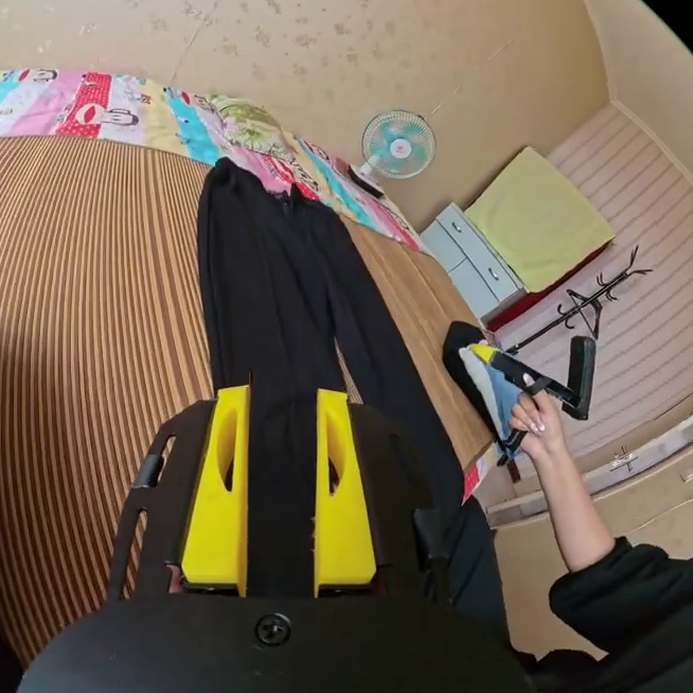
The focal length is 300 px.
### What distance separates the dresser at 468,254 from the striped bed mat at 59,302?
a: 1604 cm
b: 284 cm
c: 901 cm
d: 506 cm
b

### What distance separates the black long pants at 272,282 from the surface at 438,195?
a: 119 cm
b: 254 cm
b

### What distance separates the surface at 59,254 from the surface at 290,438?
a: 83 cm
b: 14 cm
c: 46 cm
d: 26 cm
c

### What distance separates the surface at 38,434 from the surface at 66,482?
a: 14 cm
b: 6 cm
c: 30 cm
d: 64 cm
b

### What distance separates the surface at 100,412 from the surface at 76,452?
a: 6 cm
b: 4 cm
a

